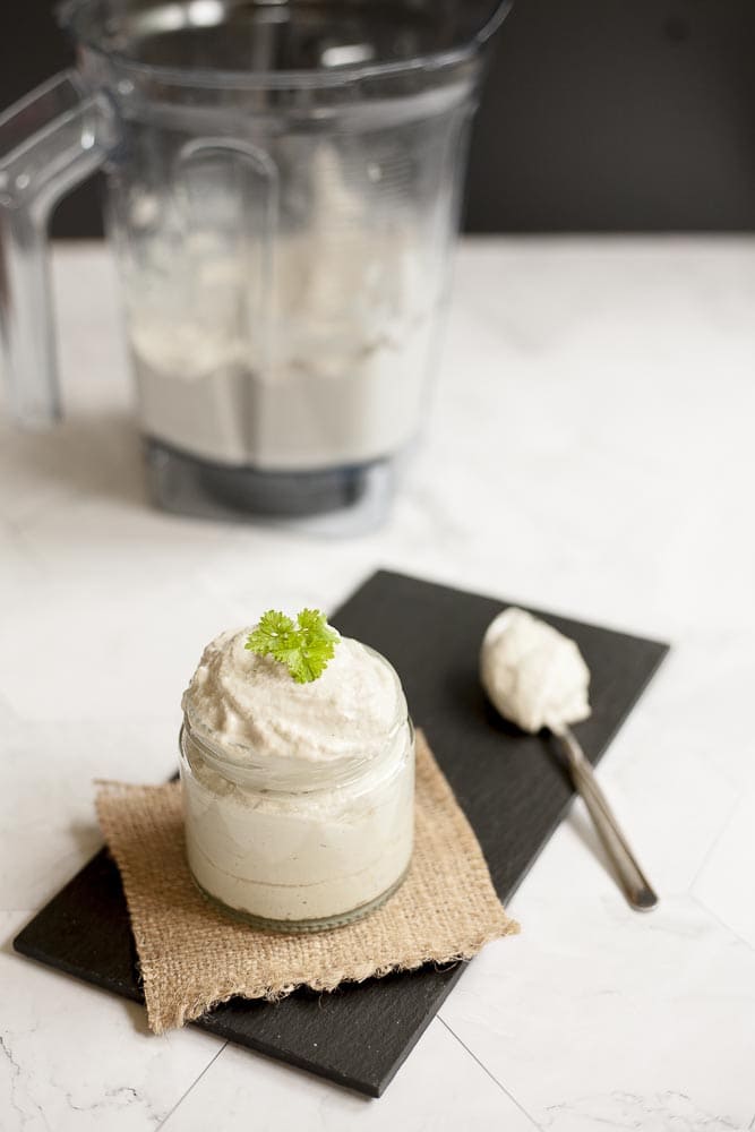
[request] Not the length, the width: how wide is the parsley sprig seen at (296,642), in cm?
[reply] ~2.5 centimeters.
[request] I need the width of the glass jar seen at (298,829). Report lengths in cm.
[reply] ~6.7 centimeters.
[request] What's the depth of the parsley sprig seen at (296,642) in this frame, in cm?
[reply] ~63.3 centimeters.
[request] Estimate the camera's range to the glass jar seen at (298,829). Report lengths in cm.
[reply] ~62.8 centimeters.
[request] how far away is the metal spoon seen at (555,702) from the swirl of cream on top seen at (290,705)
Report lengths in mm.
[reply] ~145 millimeters.
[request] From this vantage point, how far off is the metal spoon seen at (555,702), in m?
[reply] ~0.744 meters.
